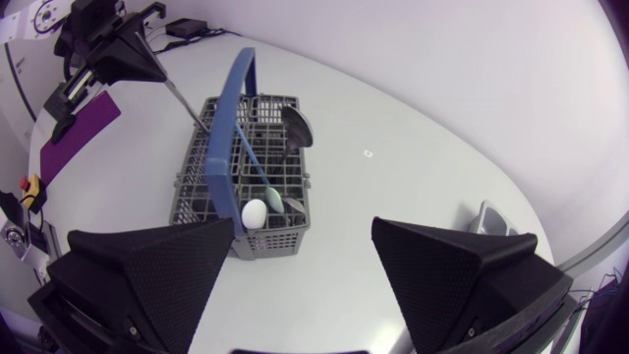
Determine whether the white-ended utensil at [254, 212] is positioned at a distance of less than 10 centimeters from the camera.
no

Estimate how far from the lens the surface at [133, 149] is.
38.9 centimeters

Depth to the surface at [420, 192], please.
40.3 centimeters

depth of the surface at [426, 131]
52.4 centimeters

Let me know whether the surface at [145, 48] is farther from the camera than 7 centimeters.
yes

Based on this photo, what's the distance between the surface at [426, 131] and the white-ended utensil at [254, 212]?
50.9 centimeters

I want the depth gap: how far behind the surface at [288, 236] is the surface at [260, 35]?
51.6 centimeters

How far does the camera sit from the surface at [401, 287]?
7.1 centimeters

